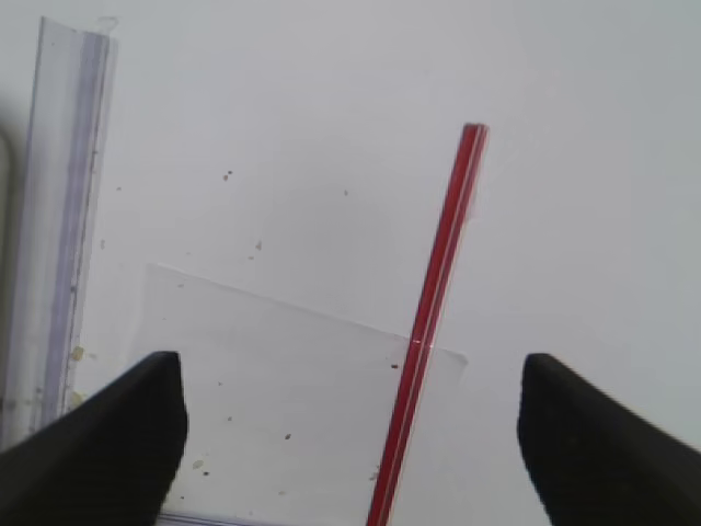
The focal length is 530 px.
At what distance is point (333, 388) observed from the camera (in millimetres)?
259

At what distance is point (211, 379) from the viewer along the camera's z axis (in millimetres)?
255

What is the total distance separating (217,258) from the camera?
243 millimetres

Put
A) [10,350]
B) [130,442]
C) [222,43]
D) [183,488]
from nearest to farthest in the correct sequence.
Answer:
1. [130,442]
2. [222,43]
3. [10,350]
4. [183,488]

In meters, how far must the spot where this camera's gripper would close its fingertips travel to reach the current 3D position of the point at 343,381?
0.143

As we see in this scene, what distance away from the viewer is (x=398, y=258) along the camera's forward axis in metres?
0.247

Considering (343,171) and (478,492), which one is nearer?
(343,171)

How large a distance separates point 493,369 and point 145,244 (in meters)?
0.174

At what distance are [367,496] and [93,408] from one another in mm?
212

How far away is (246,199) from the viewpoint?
0.782 feet

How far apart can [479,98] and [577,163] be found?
0.054m

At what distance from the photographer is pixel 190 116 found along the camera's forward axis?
0.755 ft

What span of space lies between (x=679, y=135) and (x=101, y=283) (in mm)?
268

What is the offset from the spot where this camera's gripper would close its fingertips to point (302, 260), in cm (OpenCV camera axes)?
(-2.3, -2.7, 12.6)

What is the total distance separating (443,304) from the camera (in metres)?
0.253

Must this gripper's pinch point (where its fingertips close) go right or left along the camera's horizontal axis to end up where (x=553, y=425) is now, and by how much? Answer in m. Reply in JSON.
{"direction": "right", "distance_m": 0.038}

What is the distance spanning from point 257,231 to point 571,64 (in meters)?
0.156

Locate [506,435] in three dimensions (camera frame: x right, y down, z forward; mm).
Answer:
(76, 94, 268)

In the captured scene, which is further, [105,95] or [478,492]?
[478,492]

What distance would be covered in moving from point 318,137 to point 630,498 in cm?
18.7

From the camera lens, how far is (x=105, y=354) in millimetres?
250

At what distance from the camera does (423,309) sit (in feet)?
0.830

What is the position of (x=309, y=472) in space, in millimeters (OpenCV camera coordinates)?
(-22, 113, 268)

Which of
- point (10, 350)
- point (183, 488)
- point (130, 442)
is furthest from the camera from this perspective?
point (183, 488)

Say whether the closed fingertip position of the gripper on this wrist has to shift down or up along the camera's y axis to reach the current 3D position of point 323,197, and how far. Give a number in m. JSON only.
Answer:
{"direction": "up", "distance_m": 0.055}

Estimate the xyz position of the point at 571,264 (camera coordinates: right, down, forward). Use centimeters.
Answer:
(10.2, 0.9, 25.2)
